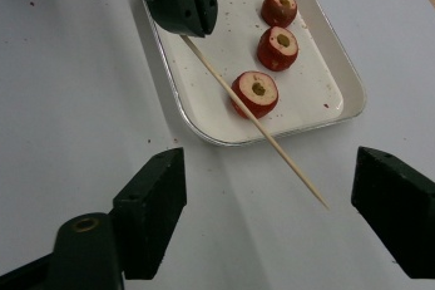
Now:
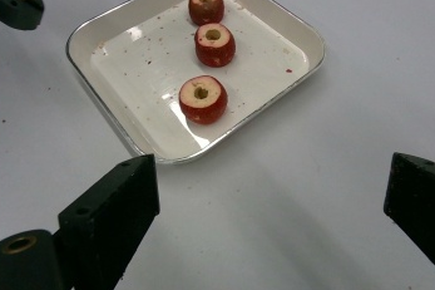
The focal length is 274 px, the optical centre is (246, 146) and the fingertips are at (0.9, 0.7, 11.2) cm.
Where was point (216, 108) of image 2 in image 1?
[265, 110]
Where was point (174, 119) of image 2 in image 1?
[216, 98]
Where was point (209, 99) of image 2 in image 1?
[265, 99]
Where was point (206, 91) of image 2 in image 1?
[263, 90]
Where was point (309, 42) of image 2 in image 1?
[352, 90]
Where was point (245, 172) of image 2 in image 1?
[263, 178]
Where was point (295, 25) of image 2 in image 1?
[346, 70]
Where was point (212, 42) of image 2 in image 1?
[281, 46]
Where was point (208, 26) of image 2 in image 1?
[281, 30]
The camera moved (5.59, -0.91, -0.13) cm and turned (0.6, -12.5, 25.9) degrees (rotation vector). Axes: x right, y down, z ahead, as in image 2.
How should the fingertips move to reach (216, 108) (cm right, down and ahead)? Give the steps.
In image 1: (265, 110)
Lens distortion: small
Corrected for the turn = (265, 110) rotated by (-0.6, 12.5, -25.9) degrees = (307, 93)
Shift in x = 307 - 216 = 91 px
Pixels from centre = 307 - 246 = 61 px
Depth = (focal length × move right - pixels from centre × move ahead) / shift = (274 × 5.59 - 61 × (-0.13)) / 91 = (1531.66 - (-7.93)) / 91 = 1539.59 / 91 = 16.9 cm
Right of the camera = (x - centre x) × depth / focal length = (216 - 246) × 16.9 / 274 = -1.9 cm
Down from the camera = (y - centre y) × depth / focal length = (108 - 146) × 16.9 / 274 = -2.3 cm
From the fingertips = (right, down, depth) - fingertips = (-1.9, -2.3, 16.9) - (0.9, 0.7, 11.2) = (-2.8, -3.0, 5.7) cm
Would the fingertips close on that exact spot? no
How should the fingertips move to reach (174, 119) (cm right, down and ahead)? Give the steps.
In image 1: (216, 98)
Lens distortion: small
Corrected for the turn = (216, 98) rotated by (-0.6, 12.5, -25.9) degrees = (257, 106)
Shift in x = 257 - 174 = 83 px
Pixels from centre = 257 - 246 = 11 px
Depth = (focal length × move right - pixels from centre × move ahead) / shift = (274 × 5.59 - 11 × (-0.13)) / 83 = (1531.66 - (-1.43)) / 83 = 1533.09 / 83 = 18.5 cm
Right of the camera = (x - centre x) × depth / focal length = (174 - 246) × 18.5 / 274 = -4.9 cm
Down from the camera = (y - centre y) × depth / focal length = (119 - 146) × 18.5 / 274 = -1.8 cm
From the fingertips = (right, down, depth) - fingertips = (-4.9, -1.8, 18.5) - (0.9, 0.7, 11.2) = (-5.8, -2.5, 7.3) cm
Would the fingertips close on that exact spot? no
